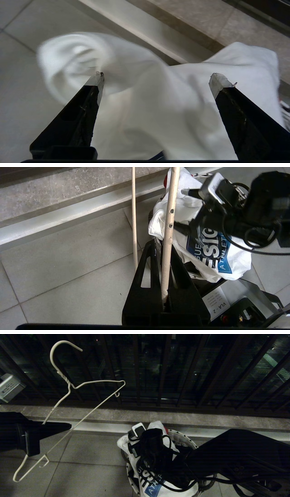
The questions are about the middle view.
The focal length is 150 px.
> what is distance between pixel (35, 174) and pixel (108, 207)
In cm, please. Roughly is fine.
Roughly 31 cm
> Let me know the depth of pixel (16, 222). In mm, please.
Roughly 464 mm
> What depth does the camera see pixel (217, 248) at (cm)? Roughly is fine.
Roughly 41 cm
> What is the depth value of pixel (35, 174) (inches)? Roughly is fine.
Roughly 17 in
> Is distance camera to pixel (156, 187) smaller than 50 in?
Yes
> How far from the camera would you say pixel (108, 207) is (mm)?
Roughly 705 mm
